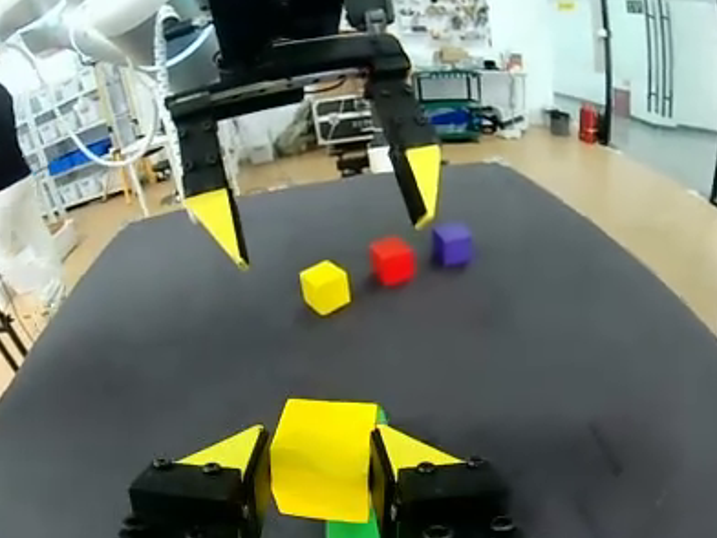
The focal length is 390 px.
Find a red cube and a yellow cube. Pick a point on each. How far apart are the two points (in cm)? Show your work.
Red cube: pixel (392, 258), depth ≈ 34.1 cm
Yellow cube: pixel (324, 280), depth ≈ 32.1 cm
Offset across the image ≈ 6.3 cm
Depth offset = 34.1 − 32.1 = 2.0 cm
Straight-line distance = √(offset across the image² + depth offset²) = √(6.3² + 2.0²) = 6.6 cm
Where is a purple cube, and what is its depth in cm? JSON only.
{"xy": [450, 238], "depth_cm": 35.3}
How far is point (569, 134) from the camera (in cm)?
375.5
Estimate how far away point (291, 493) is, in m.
0.107
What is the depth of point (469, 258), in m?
0.365
